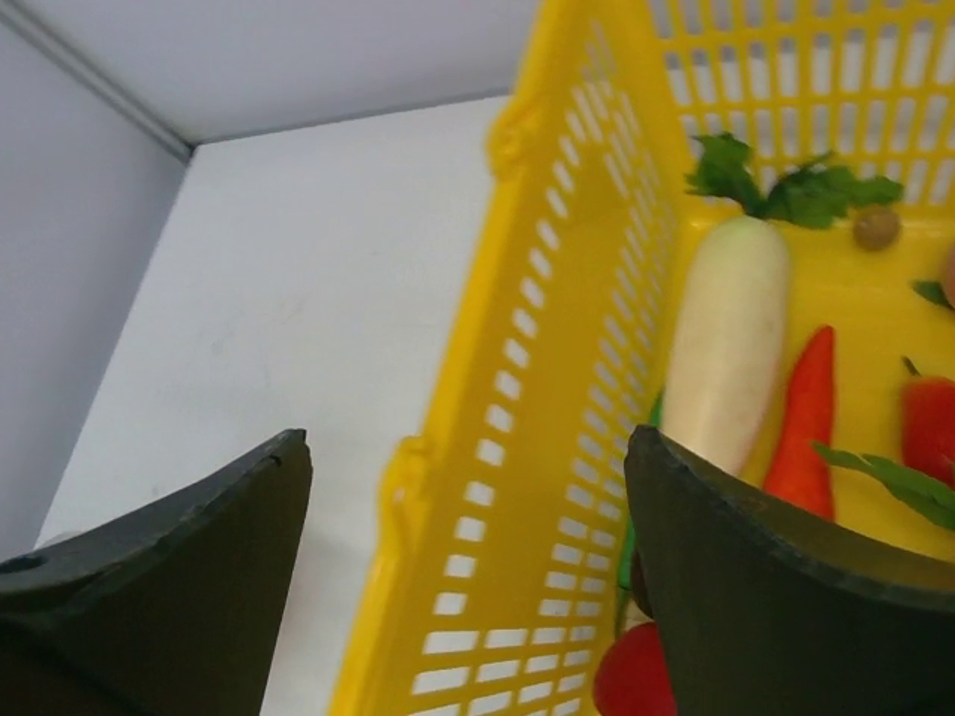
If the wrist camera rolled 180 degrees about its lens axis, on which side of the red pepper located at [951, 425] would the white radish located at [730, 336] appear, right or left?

Right

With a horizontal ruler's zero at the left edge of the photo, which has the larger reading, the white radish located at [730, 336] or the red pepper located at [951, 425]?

The red pepper

